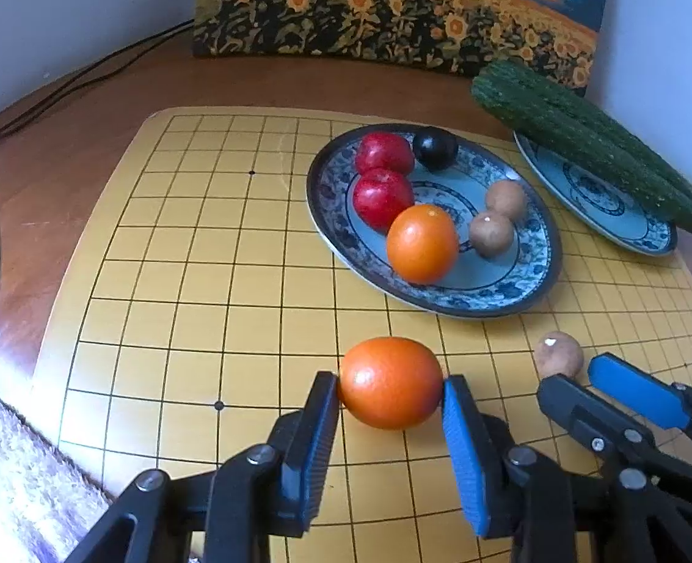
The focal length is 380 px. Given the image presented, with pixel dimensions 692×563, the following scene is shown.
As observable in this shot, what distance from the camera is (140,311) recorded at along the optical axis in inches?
5.82

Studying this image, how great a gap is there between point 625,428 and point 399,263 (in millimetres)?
112

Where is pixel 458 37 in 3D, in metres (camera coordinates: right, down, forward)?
(0.116, -0.271, 0.335)

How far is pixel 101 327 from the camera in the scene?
0.457 ft

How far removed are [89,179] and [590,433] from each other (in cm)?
29.3

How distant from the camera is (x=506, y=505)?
6.1cm

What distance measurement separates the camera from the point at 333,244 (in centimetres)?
16.2

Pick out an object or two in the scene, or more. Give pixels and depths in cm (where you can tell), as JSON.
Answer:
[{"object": "yellow grid mat", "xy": [189, 298], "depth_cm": 15.5}, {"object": "purple towel", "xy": [5, 511]}, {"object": "blue patterned plate", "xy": [531, 273], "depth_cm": 18.3}, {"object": "dark plum", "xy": [435, 148], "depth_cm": 21.3}]

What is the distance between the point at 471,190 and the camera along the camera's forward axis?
0.730ft

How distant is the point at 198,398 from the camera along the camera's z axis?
131 millimetres

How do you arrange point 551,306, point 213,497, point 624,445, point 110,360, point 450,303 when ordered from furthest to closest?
point 551,306 → point 450,303 → point 110,360 → point 624,445 → point 213,497

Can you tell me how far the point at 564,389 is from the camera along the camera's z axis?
0.121m

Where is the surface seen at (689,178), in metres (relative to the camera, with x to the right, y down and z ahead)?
(0.520, -0.164, 0.374)

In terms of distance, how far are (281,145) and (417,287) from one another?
0.427 feet

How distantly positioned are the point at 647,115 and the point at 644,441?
55.4cm

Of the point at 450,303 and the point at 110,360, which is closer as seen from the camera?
the point at 110,360

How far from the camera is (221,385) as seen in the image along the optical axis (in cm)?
13.6

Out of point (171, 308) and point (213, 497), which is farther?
point (171, 308)
